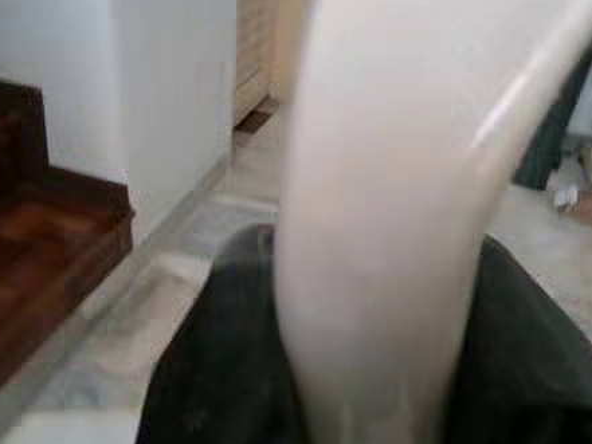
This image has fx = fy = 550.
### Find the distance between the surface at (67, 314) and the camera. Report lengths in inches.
That's 39.1 in.

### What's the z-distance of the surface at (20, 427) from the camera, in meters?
I'd say 0.903 m.

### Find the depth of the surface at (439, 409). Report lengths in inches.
I'd estimate 2.6 in.

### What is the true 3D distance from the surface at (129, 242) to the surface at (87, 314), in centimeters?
Roughly 19.0 cm in a straight line.

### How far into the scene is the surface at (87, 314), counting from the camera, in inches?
Estimated at 42.0 in.

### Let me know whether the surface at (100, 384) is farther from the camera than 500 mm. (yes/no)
yes

